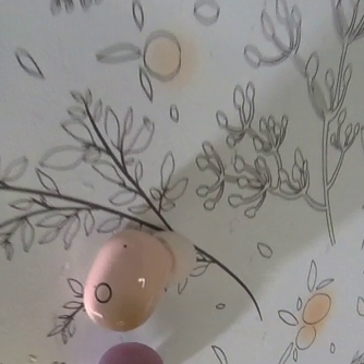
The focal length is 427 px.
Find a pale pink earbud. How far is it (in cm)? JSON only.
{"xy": [125, 280], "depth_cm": 8.3}
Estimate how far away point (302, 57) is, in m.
0.103
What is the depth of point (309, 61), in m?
0.105
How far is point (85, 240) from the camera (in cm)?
9.1
